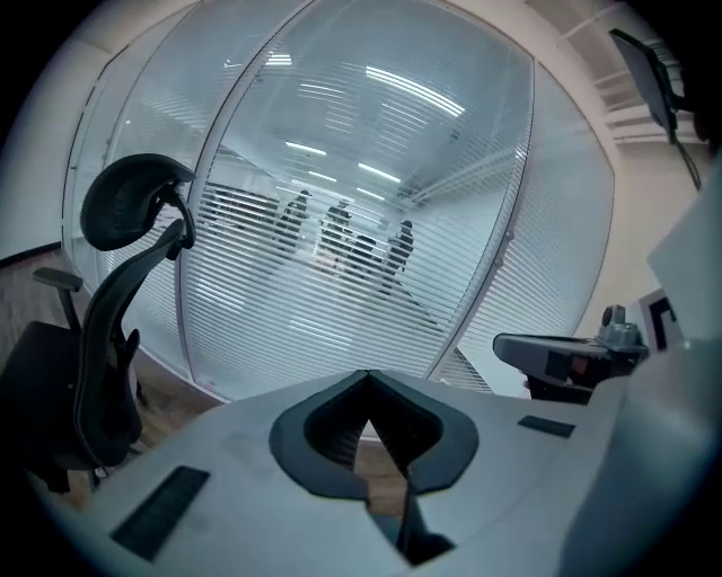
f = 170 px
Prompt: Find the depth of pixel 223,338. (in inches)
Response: about 20.9 inches

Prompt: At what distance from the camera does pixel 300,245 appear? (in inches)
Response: about 17.9 inches

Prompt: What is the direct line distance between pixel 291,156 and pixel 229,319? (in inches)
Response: about 22.3 inches

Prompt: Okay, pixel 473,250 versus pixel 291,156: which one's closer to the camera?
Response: pixel 291,156

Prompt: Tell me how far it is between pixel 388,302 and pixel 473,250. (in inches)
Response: about 12.7 inches

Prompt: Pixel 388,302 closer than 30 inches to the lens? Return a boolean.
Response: true

